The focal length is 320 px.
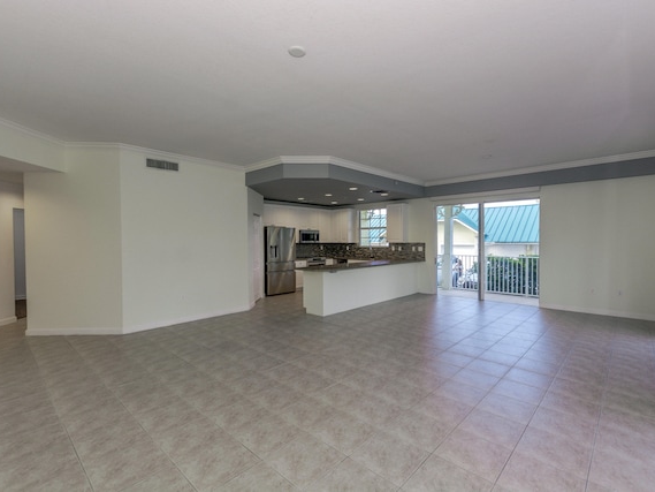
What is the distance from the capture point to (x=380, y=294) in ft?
22.5

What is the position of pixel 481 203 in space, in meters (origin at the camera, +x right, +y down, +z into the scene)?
(3.38, -0.93, 6.85)

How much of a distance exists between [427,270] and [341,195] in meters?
2.84

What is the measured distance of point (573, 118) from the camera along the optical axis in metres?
3.53

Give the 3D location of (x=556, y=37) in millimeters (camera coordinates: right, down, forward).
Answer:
(1567, -1423, 2130)

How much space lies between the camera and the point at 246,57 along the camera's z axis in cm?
243

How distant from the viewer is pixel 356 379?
10.1 feet

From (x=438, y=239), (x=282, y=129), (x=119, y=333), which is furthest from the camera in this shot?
(x=438, y=239)

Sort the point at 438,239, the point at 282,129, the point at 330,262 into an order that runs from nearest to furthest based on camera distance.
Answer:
the point at 282,129 < the point at 438,239 < the point at 330,262

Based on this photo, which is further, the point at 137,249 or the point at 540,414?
the point at 137,249

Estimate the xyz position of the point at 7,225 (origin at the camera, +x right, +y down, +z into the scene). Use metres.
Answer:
(-5.49, -0.36, 5.60)

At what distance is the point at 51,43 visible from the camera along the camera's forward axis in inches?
90.1

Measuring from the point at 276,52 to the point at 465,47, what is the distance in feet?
4.51

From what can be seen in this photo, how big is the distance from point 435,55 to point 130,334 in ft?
16.7

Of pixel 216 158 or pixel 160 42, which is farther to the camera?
pixel 216 158

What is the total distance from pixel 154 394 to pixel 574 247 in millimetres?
6828

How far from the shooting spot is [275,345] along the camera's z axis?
4135 mm

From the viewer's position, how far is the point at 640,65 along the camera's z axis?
245 centimetres

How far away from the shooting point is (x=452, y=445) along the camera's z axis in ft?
6.80

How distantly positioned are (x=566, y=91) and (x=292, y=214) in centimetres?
664

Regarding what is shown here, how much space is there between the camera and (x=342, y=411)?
250 centimetres

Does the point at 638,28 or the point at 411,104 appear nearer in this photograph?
the point at 638,28

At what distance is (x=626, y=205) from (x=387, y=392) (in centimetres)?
546
